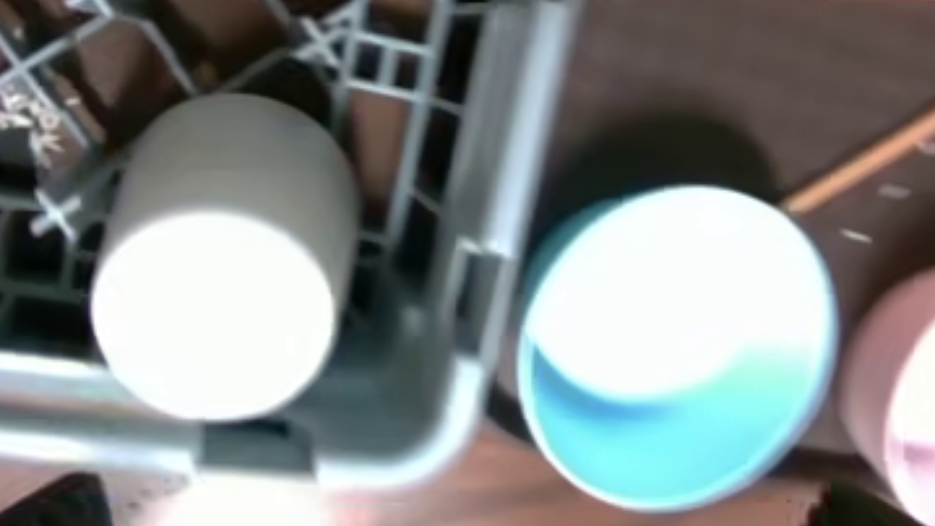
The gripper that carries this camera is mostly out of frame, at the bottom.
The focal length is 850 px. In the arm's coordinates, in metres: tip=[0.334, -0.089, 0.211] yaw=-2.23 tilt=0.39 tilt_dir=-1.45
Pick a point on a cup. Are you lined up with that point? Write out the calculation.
Cup: pixel (222, 282)
Spot straight below the gripper: (328, 277)
Gap right in the image ≈ -0.024 m
Gap up in the image ≈ 0.000 m
Image right, in the arm's axes = (cos(yaw), sin(yaw)) = (cos(-2.23), sin(-2.23)) = (-0.612, -0.790)
Image up, in the arm's axes = (-sin(yaw), cos(yaw)) = (0.790, -0.612)
Move = gap right * image right + gap up * image up = -0.024 * (-0.612, -0.790) + 0.000 * (0.790, -0.612) = (0.015, 0.019) m
Target = tip + move = (0.334, -0.089) + (0.015, 0.019) = (0.349, -0.070) m
Distance to move = sqrt(0.015^2 + 0.019^2) = 0.024 m
Lined up (within 0.02 m)? 0.024 >= 0.02, so no
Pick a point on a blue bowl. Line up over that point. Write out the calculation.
Blue bowl: pixel (668, 430)
Spot straight below the gripper: (328, 277)
Gap right in the image ≈ 0.143 m
Gap up in the image ≈ -0.094 m
Image right, in the arm's axes = (cos(yaw), sin(yaw)) = (cos(-2.23), sin(-2.23)) = (-0.612, -0.790)
Image up, in the arm's axes = (-sin(yaw), cos(yaw)) = (0.790, -0.612)
Move = gap right * image right + gap up * image up = 0.143 * (-0.612, -0.790) + (-0.094) * (0.790, -0.612) = (-0.162, -0.055) m
Target = tip + move = (0.334, -0.089) + (-0.162, -0.055) = (0.172, -0.144) m
Distance to move = sqrt((-0.162)^2 + (-0.055)^2) = 0.171 m
Lined up before the move (within 0.02 m)? 0.171 >= 0.02, so no
